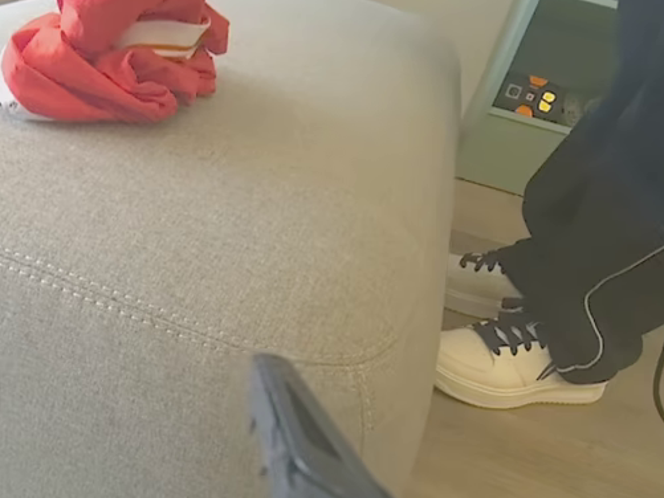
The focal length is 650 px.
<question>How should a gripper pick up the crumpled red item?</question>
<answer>It should pinch a raised fold of the soft material and lift it gently.</answer>
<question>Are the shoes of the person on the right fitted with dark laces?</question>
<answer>Yes, they are.</answer>
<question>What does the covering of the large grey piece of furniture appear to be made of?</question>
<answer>It appears to be covered in a woven fabric.</answer>
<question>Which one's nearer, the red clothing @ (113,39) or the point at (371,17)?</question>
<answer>the red clothing @ (113,39)</answer>
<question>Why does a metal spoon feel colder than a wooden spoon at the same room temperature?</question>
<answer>Metal conducts heat away from the hand more quickly than wood does.</answer>
